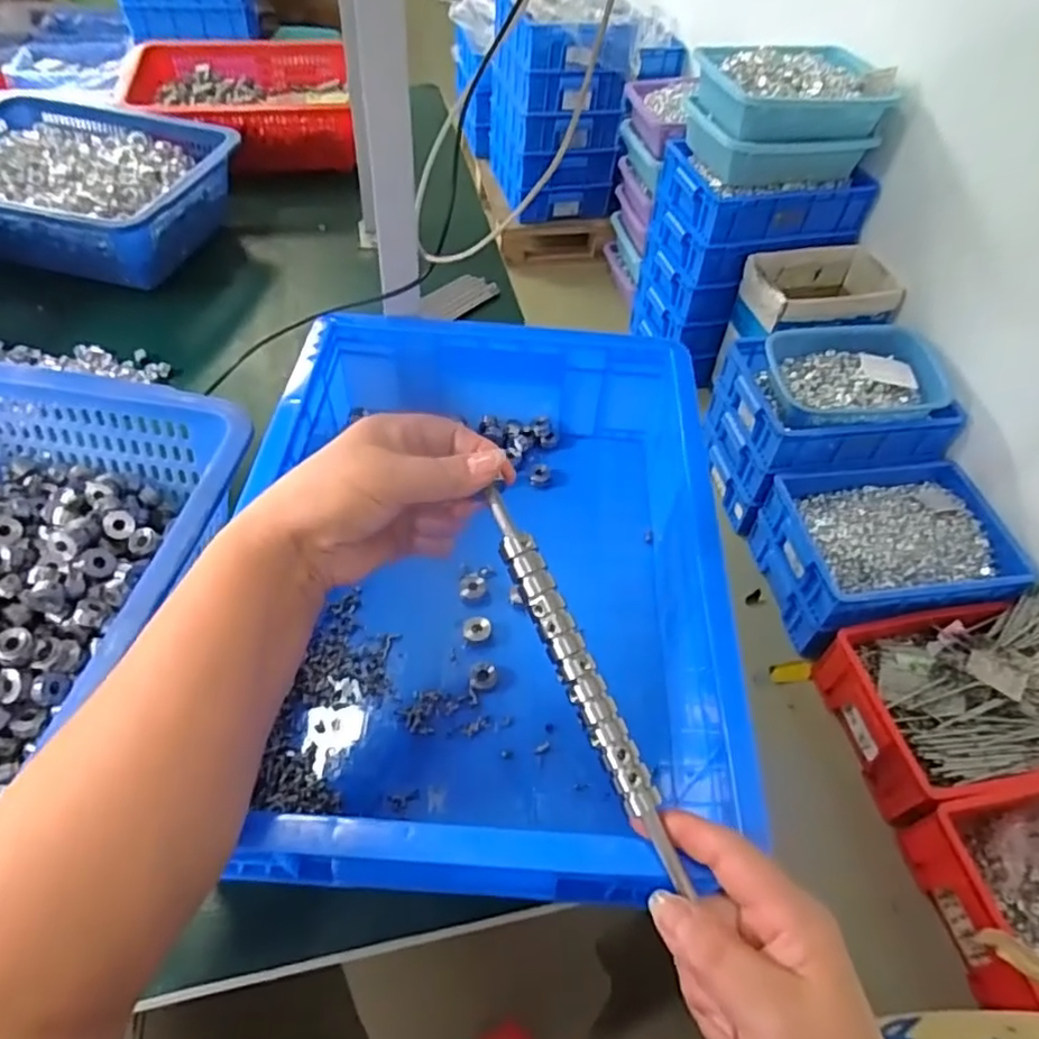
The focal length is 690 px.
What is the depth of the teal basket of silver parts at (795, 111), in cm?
153.9
